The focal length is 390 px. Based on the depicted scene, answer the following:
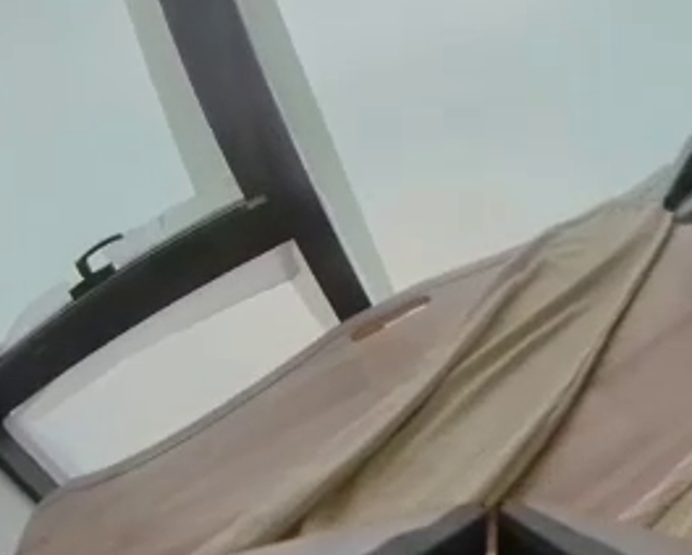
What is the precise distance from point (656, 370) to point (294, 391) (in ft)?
1.280

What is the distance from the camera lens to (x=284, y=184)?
2.434 ft

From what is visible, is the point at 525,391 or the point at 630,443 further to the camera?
the point at 525,391

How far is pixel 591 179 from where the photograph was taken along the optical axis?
885 mm

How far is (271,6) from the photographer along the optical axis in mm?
736

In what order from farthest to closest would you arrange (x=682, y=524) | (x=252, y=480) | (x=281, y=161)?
(x=281, y=161)
(x=252, y=480)
(x=682, y=524)

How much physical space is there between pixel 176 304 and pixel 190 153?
0.300m

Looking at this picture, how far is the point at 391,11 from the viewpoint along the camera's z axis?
752 mm

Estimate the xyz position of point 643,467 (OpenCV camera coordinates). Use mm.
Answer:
(172, 117, 173)

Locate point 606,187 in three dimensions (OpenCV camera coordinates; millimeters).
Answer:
(683, -267, 895)

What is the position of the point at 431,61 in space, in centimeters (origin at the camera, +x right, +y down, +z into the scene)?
(15.5, -46.6, 78.6)

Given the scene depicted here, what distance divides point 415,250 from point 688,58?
101.1cm

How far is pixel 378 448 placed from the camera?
1.044 ft

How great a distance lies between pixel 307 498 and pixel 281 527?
0.031m

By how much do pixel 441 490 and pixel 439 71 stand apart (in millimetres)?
819

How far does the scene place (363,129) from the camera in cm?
82.2

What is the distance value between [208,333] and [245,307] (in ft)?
0.328

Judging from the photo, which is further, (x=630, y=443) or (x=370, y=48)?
(x=370, y=48)

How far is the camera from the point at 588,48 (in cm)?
78.5

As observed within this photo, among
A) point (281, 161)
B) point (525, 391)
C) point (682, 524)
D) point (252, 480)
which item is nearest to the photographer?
point (682, 524)

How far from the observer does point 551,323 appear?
13.52 inches

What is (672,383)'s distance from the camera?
20.8cm

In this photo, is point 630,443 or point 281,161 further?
point 281,161
